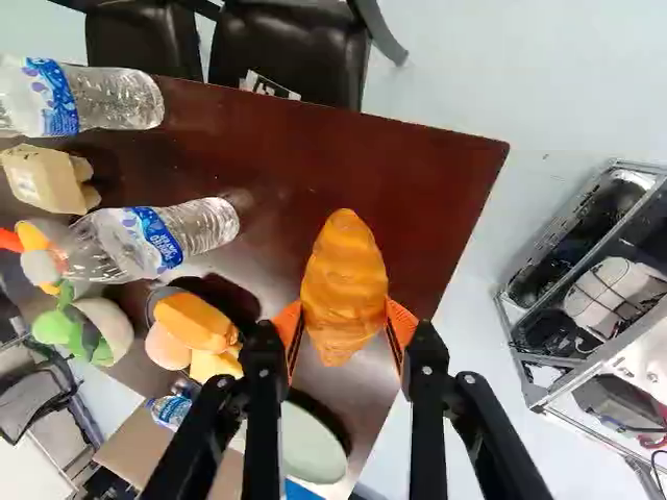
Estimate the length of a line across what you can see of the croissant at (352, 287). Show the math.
Real size ≈ 6.0 cm
Edge pixels: (301, 287), (387, 287)
Size in pixels = 387 − 301 = 86 px
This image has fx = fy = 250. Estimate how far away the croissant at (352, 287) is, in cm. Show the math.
Depth = focal length × real size ÷ size in pixels = 250 × 6.0 ÷ 86 = 17.4 cm
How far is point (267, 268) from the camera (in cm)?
36.0
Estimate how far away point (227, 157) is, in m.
0.308
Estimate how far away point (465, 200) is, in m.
0.242
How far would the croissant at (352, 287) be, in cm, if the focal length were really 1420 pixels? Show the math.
Depth = focal length × real size ÷ size in pixels = 1420 × 6.0 ÷ 86 = 99.1 cm
